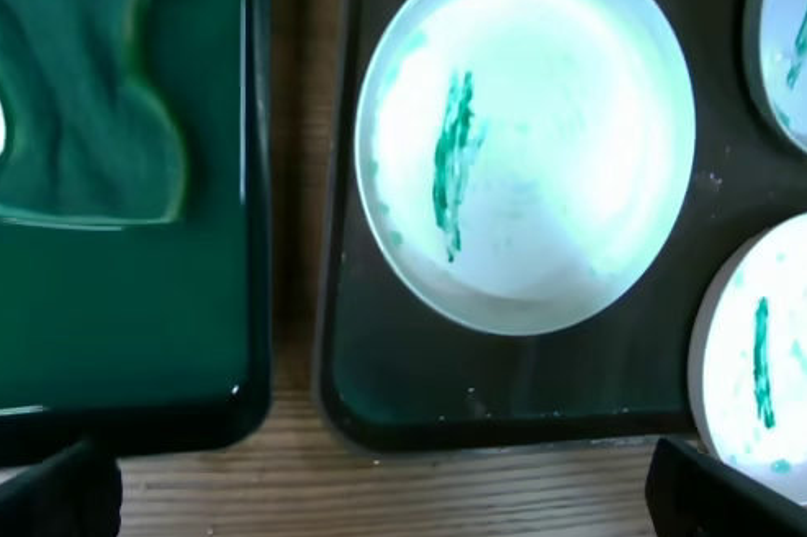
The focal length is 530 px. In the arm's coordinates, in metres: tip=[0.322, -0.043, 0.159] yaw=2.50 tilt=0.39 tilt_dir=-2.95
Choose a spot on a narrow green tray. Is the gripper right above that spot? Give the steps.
Narrow green tray: at (49, 336)
Spot straight below the gripper: (289, 289)
Gap right in the image ≈ -0.104 m
Gap up in the image ≈ -0.016 m
Image right, in the arm's axes = (cos(yaw), sin(yaw)) = (cos(2.50), sin(2.50)) = (-0.801, 0.598)
Image up, in the arm's axes = (-sin(yaw), cos(yaw)) = (-0.598, -0.801)
Move = gap right * image right + gap up * image up = -0.104 * (-0.801, 0.598) + (-0.016) * (-0.598, -0.801) = (0.093, -0.049) m
New position = tip + move = (0.322, -0.043) + (0.093, -0.049) = (0.415, -0.092) m
Distance to move = sqrt(0.093^2 + (-0.049)^2) = 0.105 m
Lined up (within 0.02 m)? 0.105 >= 0.02, so no
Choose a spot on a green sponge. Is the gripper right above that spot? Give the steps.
Green sponge: at (94, 172)
Spot straight below the gripper: (289, 289)
Gap right in the image ≈ -0.075 m
Gap up in the image ≈ 0.054 m
Image right, in the arm's axes = (cos(yaw), sin(yaw)) = (cos(2.50), sin(2.50)) = (-0.801, 0.598)
Image up, in the arm's axes = (-sin(yaw), cos(yaw)) = (-0.598, -0.801)
Move = gap right * image right + gap up * image up = -0.075 * (-0.801, 0.598) + 0.054 * (-0.598, -0.801) = (0.028, -0.088) m
New position = tip + move = (0.322, -0.043) + (0.028, -0.088) = (0.350, -0.131) m
Distance to move = sqrt(0.028^2 + (-0.088)^2) = 0.092 m
Lined up (within 0.02 m)? 0.092 >= 0.02, so no
